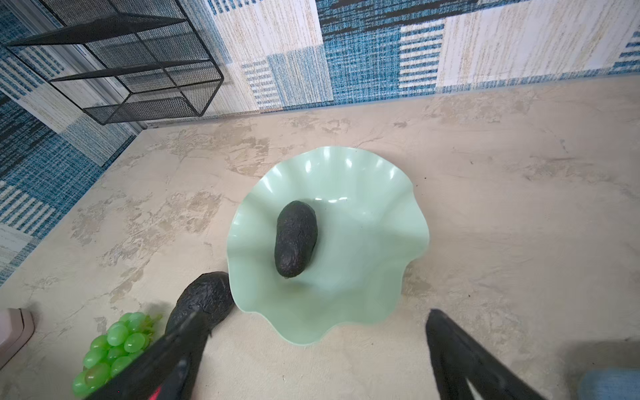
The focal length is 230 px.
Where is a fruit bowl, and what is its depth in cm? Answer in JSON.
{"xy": [356, 189], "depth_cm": 31.5}
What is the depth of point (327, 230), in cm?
31.1
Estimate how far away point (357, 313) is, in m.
0.196
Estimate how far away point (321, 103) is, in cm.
53.0
